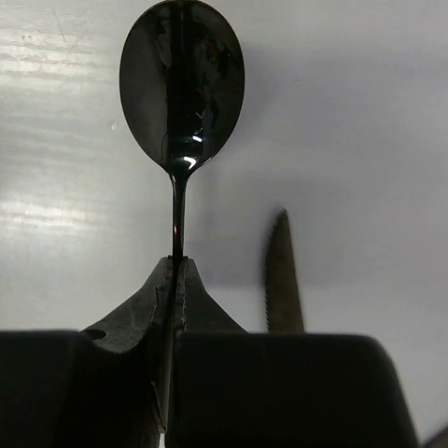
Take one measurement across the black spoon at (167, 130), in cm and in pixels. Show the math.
Physical span ≈ 3.4 cm
Endpoints: (131, 130), (232, 130)
Span in pixels = 232 - 131 = 101 px
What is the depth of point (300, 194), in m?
0.160
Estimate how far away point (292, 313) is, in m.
0.177
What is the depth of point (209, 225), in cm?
16.2
